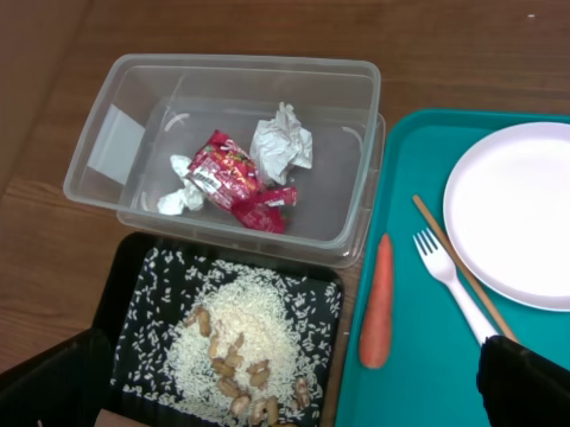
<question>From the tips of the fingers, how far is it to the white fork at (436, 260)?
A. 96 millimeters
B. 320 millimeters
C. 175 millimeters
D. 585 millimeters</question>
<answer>B</answer>
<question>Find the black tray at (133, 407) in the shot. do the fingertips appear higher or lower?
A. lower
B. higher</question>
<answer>B</answer>
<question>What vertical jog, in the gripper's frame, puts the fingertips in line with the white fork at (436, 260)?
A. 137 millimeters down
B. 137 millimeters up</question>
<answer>A</answer>
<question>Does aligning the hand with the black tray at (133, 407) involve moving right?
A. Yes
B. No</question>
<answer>B</answer>
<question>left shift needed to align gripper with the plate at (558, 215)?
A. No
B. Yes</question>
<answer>A</answer>
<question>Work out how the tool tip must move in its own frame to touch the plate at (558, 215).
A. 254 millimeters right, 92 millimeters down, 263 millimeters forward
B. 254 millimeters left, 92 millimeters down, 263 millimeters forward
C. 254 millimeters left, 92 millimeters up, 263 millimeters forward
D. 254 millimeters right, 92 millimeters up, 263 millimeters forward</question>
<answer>A</answer>
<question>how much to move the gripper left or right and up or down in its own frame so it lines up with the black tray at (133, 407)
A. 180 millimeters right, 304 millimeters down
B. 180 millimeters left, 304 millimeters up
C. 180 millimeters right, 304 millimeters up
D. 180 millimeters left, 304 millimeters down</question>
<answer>D</answer>
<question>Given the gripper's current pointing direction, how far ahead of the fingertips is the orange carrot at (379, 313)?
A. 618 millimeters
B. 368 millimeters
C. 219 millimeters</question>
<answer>C</answer>
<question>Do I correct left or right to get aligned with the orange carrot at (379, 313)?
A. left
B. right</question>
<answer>B</answer>
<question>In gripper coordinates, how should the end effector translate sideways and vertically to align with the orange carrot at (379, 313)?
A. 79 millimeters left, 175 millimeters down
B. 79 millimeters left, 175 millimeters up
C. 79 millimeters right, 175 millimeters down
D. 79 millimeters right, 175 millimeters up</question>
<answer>C</answer>
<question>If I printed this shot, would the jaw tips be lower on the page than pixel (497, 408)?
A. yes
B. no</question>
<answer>B</answer>
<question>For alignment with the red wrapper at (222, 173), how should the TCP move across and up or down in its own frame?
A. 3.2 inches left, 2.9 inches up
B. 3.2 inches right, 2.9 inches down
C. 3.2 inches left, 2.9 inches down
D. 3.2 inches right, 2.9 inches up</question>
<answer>C</answer>
